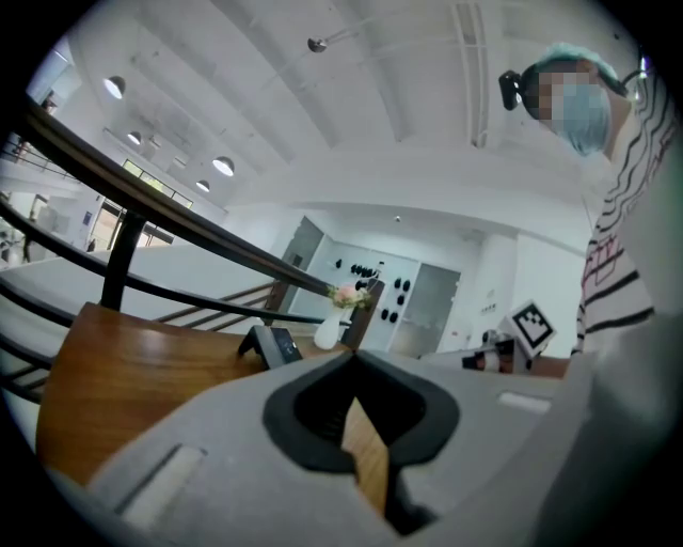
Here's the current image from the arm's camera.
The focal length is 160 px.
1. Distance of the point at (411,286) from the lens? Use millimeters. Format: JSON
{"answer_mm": 3586}
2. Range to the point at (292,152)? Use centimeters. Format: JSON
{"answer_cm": 347}
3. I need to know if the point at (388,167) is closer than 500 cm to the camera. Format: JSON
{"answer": true}
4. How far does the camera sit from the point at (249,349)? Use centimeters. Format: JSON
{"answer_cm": 39}
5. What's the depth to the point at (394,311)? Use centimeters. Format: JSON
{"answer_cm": 360}
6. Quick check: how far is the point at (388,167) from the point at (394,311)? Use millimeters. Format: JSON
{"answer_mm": 2922}
